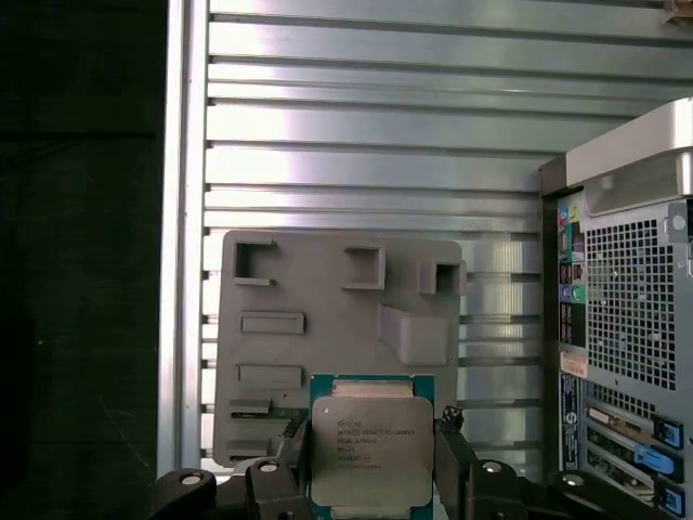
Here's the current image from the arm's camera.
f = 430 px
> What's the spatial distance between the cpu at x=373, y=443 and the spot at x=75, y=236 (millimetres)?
~1270 millimetres
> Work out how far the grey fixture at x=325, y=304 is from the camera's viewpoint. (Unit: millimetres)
~386 millimetres
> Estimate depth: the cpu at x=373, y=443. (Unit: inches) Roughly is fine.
~6 inches
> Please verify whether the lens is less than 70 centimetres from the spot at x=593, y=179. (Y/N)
Y
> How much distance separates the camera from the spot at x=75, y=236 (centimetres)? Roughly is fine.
~116 centimetres
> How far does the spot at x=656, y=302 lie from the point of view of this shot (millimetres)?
~280 millimetres
